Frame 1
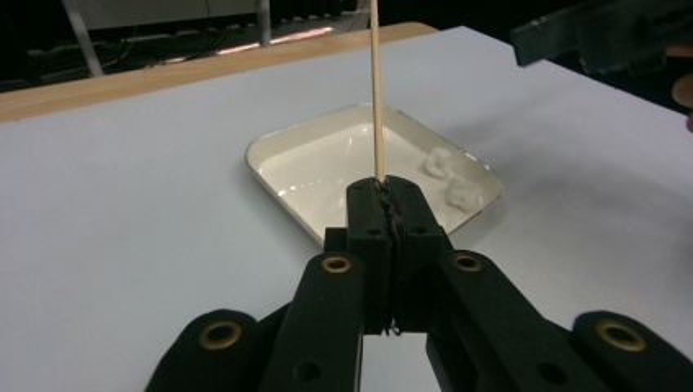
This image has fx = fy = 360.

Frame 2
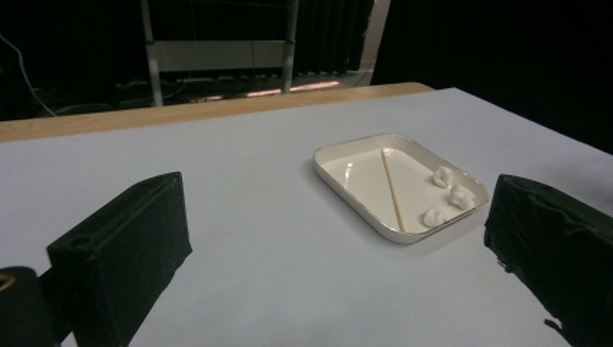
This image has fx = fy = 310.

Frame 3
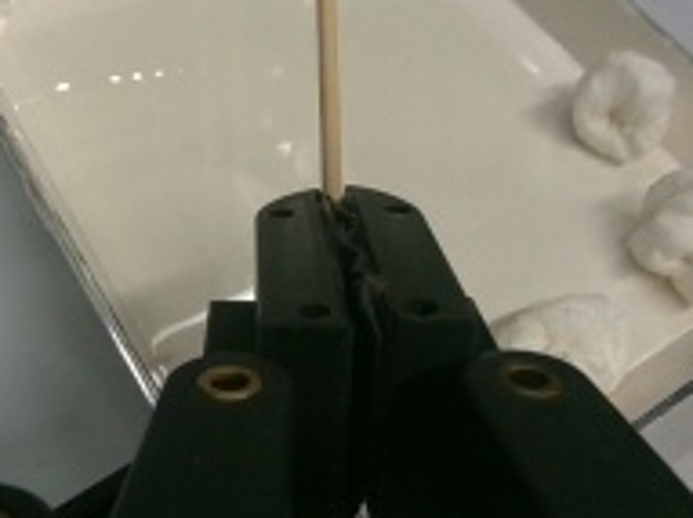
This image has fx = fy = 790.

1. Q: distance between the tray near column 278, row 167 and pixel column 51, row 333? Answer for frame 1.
6.4 inches
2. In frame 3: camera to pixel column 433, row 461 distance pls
3.2 inches
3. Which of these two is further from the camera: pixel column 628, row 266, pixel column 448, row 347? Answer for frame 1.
pixel column 628, row 266
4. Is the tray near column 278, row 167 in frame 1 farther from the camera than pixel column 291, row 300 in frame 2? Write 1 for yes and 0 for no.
1
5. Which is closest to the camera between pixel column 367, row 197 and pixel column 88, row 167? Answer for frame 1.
pixel column 367, row 197
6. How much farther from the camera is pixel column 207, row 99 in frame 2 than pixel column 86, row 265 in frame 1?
66.8 inches
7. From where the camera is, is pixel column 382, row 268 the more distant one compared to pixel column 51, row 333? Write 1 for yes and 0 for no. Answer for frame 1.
0
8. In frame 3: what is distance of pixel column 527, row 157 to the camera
7.1 inches
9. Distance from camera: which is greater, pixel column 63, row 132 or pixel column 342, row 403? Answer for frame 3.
pixel column 63, row 132
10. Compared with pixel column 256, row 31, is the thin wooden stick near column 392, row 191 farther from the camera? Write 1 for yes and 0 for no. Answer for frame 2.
0
